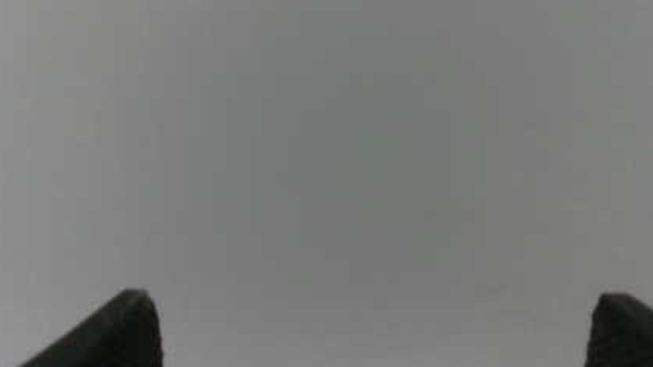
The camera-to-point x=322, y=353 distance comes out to 322 mm.
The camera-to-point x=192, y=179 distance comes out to 332 mm.
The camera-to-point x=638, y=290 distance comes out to 322 mm.
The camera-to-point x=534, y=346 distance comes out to 320 mm.
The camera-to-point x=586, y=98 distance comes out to 339 mm.
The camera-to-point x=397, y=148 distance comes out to 338 mm.
